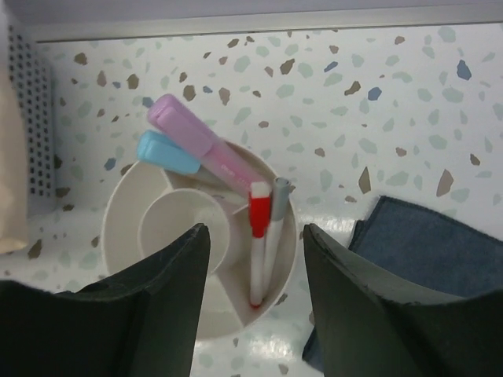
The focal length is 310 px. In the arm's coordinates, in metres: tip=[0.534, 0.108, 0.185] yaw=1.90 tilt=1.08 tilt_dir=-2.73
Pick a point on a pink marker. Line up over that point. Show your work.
Pink marker: pixel (168, 115)
Going straight down, the gripper lands at: (272, 239)
Error right in the picture ≈ -0.058 m
Error up in the picture ≈ 0.074 m
Picture right, in the arm's axes = (cos(yaw), sin(yaw)) = (cos(1.90), sin(1.90)) = (-0.323, 0.946)
Picture up, in the arm's axes = (-sin(yaw), cos(yaw)) = (-0.946, -0.323)
Move = error right × picture right + error up × picture up = -0.058 × (-0.323, 0.946) + 0.074 × (-0.946, -0.323) = (-0.051, -0.079) m
New position = tip + move = (0.534, 0.108) + (-0.051, -0.079) = (0.483, 0.029) m
Length of the move = √((-0.051)² + (-0.079)²) = 0.094 m
Already lined up (within 0.02 m)? 0.094 ≥ 0.02, so no
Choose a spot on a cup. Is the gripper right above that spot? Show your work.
Cup: pixel (181, 208)
Going straight down, the gripper lands at: (272, 239)
Error right in the picture ≈ -0.057 m
Error up in the picture ≈ 0.018 m
Picture right, in the arm's axes = (cos(yaw), sin(yaw)) = (cos(1.90), sin(1.90)) = (-0.323, 0.946)
Picture up, in the arm's axes = (-sin(yaw), cos(yaw)) = (-0.946, -0.323)
Move = error right × picture right + error up × picture up = -0.057 × (-0.323, 0.946) + 0.018 × (-0.946, -0.323) = (0.001, -0.060) m
New position = tip + move = (0.534, 0.108) + (0.001, -0.060) = (0.535, 0.048) m
Length of the move = √(0.001² + (-0.060)²) = 0.060 m
Lined up (within 0.02 m)? 0.060 ≥ 0.02, so no
